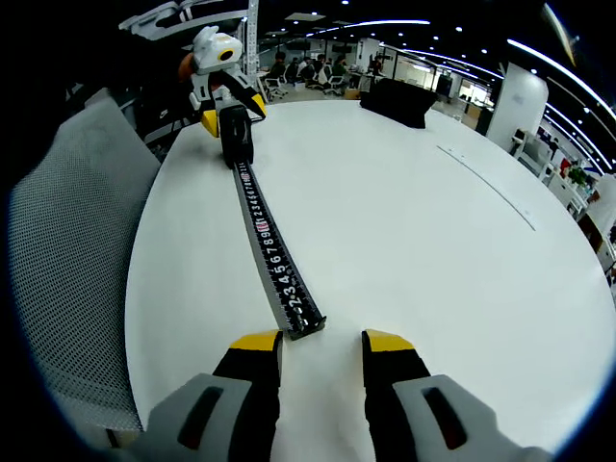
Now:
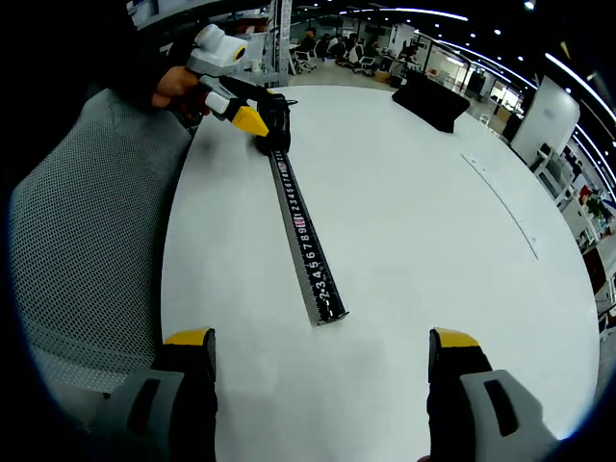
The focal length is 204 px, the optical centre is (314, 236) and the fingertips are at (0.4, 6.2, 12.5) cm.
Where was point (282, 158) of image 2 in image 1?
[245, 169]
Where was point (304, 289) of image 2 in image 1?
[271, 297]
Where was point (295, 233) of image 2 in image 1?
[256, 237]
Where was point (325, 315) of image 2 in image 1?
[298, 325]
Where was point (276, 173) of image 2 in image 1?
[239, 183]
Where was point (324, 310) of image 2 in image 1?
[296, 320]
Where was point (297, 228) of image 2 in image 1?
[260, 233]
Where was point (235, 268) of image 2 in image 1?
[197, 283]
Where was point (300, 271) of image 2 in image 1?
[265, 278]
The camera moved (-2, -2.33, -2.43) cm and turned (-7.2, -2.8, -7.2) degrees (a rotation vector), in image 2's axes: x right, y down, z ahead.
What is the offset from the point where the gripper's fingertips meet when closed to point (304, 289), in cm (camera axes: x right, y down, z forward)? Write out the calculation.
Match in image 1: (271, 297)
Lens distortion: too large to triangulate
Depth by eye ≈ 17.6 cm
Right of the camera = (x − centre x) × depth / focal length = (304 − 314) × 17.6 / 204 = -0.9 cm
Down from the camera = (y − centre y) × depth / focal length = (289 − 236) × 17.6 / 204 = 4.6 cm
From the fingertips = (right, down, depth) − fingertips = (-0.9, 4.6, 17.6) − (0.4, 6.2, 12.5) = (-1.3, -1.6, 5.1) cm
If I closed now, would that point be between the fingertips? no
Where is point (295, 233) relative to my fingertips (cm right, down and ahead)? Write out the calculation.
Match in image 1: (256, 237)
Lens distortion: small
With the camera's turn undone = (256, 237) rotated by (7.2, 2.8, 7.2) degrees = (268, 205)
Shift in y = 205 − 233 = -28 px
Pixels from centre = 205 − 236 = -31 px
Depth = (focal length × move down − pixels from centre × move ahead) / shift = (204 × (-2.33) − (-31) × (-2.43)) / (-28) = (-475.32 − 75.33) / (-28) = -550.65 / (-28) = 19.7 cm
Right of the camera = (x − centre x) × depth / focal length = (295 − 314) × 19.7 / 204 = -1.8 cm
Down from the camera = (y − centre y) × depth / focal length = (233 − 236) × 19.7 / 204 = -0.3 cm
From the fingertips = (right, down, depth) − fingertips = (-1.8, -0.3, 19.7) − (0.4, 6.2, 12.5) = (-2.2, -6.5, 7.2) cm
If I closed now, would that point be between the fingertips? no
